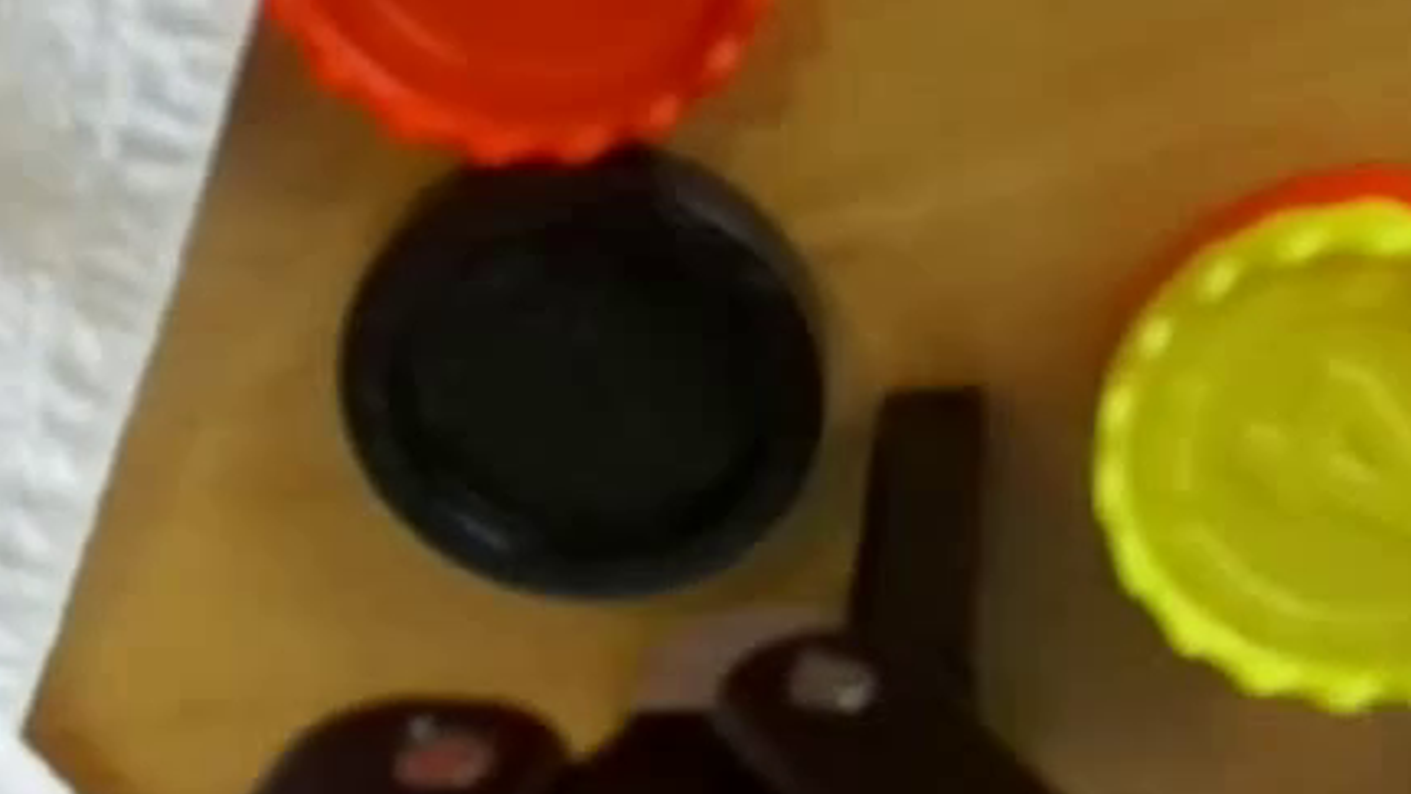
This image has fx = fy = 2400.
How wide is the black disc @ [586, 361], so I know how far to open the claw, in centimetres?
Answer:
3.1 centimetres
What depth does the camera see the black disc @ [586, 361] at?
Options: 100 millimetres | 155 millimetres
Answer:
155 millimetres
